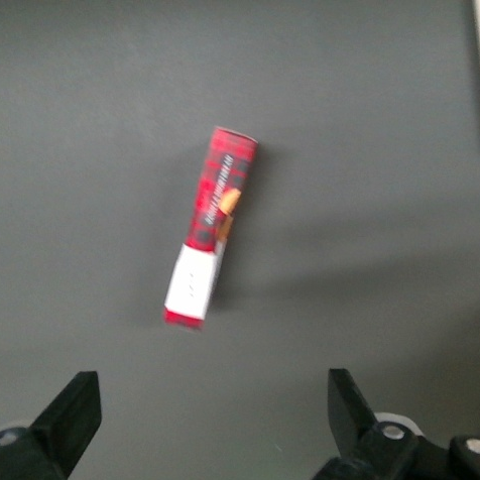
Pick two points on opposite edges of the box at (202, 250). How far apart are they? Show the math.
Actual size ≈ 20.5 cm
Opposite edges: (181, 325), (236, 133)
Size in pixels = sqrt((236 - 181)^2 + (325 - 133)^2) = 200 px
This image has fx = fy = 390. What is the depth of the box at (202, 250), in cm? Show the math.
Distance = focal length * actual size / size in pixels = 390 * 20.5 / 200 = 40.0 cm
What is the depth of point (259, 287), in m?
0.508
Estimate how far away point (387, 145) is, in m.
0.464
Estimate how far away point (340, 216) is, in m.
0.485
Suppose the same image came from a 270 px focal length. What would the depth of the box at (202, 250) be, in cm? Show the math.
Distance = focal length * actual size / size in pixels = 270 * 20.5 / 200 = 27.7 cm
